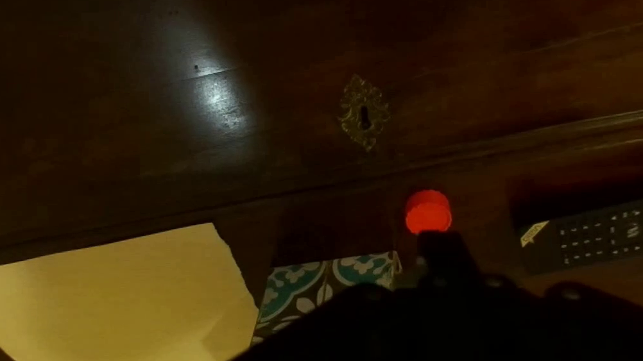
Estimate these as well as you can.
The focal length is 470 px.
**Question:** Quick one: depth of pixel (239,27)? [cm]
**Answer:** 28.4

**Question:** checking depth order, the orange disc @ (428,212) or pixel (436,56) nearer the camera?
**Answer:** pixel (436,56)

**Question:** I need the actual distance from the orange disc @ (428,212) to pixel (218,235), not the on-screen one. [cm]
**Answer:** 17.1

